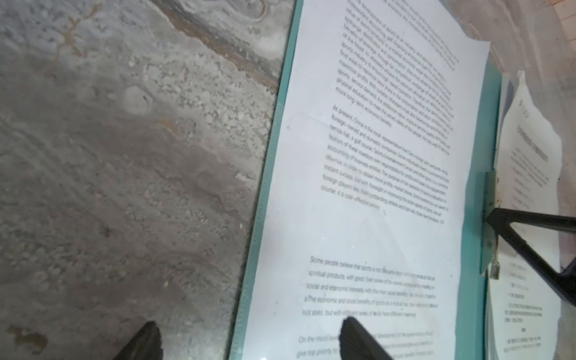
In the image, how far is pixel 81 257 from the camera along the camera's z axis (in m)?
0.080

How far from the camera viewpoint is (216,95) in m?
0.114

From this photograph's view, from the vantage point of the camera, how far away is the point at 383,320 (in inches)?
7.16

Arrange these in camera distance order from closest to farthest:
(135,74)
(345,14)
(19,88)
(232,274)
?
1. (19,88)
2. (135,74)
3. (232,274)
4. (345,14)

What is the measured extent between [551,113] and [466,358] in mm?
403

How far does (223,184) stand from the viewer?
114mm

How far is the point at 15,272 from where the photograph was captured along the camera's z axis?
69 millimetres

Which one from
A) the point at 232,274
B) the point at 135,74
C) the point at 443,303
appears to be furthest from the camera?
the point at 443,303

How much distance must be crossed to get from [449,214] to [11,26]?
0.285m

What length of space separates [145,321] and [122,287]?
16 mm

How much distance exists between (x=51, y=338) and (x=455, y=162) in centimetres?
28.7

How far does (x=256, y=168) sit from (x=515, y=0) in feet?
1.436

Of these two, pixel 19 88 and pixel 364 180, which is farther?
pixel 364 180

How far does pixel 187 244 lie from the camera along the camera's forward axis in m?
0.103

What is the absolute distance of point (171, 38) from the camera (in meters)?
0.102

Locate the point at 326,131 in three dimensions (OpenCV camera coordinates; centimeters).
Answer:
(2.0, -2.6, 15.5)

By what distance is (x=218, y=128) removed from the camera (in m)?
0.113

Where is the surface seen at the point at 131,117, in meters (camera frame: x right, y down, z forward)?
(-0.059, -0.022, 0.091)

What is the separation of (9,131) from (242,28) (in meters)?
0.098

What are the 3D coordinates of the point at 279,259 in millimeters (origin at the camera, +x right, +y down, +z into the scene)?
(-5, 37, 132)

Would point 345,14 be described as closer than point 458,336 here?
Yes

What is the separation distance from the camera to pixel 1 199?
6.8 centimetres

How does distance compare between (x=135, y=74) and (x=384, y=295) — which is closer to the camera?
(x=135, y=74)
